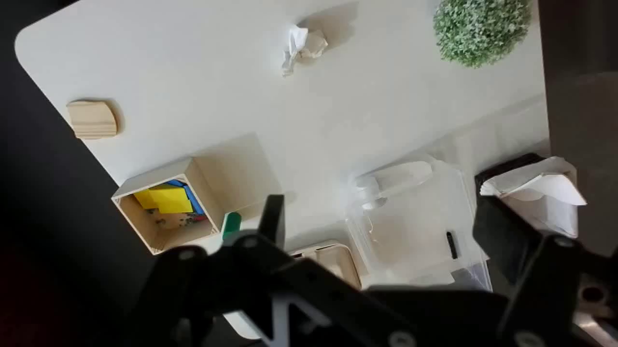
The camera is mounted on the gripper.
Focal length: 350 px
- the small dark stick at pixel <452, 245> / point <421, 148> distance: 24.4 cm
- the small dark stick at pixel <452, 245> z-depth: 75.0 cm
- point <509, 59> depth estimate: 58.6 cm
